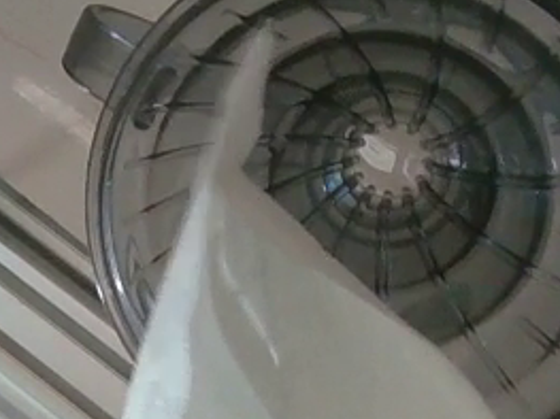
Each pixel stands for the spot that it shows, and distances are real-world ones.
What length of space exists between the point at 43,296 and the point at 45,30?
0.387ft

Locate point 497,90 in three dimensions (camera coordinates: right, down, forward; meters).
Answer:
(0.041, -0.022, 0.173)

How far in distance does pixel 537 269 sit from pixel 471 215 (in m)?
0.02

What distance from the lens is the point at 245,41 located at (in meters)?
0.16

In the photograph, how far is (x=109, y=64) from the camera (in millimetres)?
180

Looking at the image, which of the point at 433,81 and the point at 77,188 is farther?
the point at 77,188

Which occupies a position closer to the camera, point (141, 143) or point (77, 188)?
point (141, 143)

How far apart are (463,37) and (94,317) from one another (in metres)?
0.25

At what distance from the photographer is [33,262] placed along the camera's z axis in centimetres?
37.0

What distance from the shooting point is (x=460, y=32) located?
0.536 feet

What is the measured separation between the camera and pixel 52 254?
0.37 m

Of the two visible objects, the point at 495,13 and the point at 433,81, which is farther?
the point at 433,81

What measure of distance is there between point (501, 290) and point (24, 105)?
24.0cm

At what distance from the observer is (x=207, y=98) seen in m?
0.17

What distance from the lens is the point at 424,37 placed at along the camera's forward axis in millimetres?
168

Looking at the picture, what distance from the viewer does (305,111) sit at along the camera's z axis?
19.0 cm

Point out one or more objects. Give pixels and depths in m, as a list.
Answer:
- dripper [539, 283]: 0.171 m

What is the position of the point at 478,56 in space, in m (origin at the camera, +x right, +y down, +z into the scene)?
(0.036, -0.028, 0.167)
